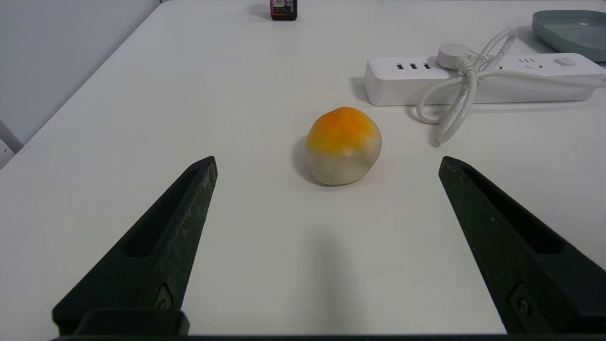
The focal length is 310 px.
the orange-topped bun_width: 5.4cm
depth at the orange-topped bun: 21.3cm
